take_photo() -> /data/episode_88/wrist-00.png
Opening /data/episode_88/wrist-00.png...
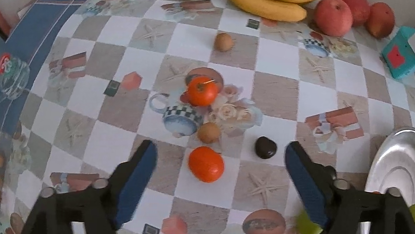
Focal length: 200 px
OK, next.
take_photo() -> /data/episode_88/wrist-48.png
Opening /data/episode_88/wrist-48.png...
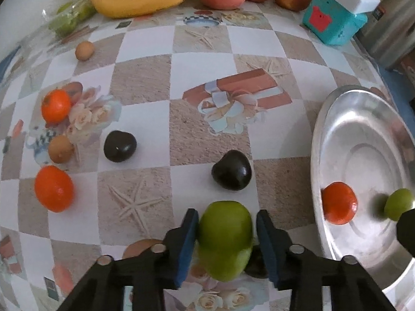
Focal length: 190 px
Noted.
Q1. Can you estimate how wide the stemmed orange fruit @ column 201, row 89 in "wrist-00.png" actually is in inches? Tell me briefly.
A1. Approximately 1.5 in.

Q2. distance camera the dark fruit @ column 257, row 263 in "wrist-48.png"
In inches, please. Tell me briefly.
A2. It's 4.5 in away.

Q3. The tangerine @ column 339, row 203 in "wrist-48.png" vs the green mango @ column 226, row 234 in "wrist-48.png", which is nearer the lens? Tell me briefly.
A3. The green mango, it seems.

